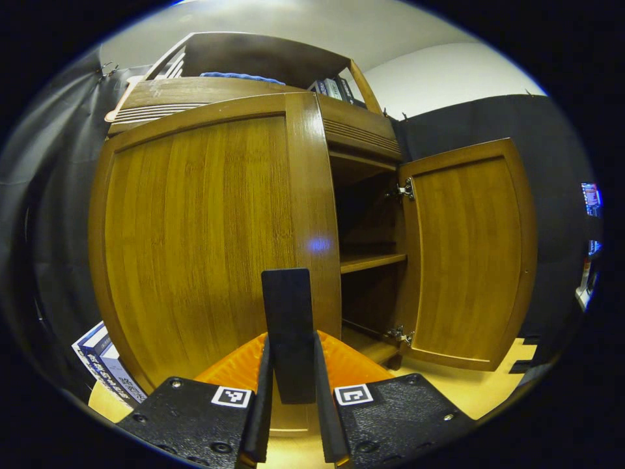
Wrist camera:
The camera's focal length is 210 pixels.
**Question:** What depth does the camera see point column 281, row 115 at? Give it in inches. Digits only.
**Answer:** 7.2

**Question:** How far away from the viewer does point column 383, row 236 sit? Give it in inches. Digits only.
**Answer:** 18.2

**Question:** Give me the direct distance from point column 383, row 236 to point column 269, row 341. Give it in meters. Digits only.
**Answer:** 0.405

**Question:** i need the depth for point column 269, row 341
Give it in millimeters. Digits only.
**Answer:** 111

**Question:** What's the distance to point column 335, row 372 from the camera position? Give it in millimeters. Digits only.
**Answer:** 81

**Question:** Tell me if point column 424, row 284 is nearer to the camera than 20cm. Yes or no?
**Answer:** No.

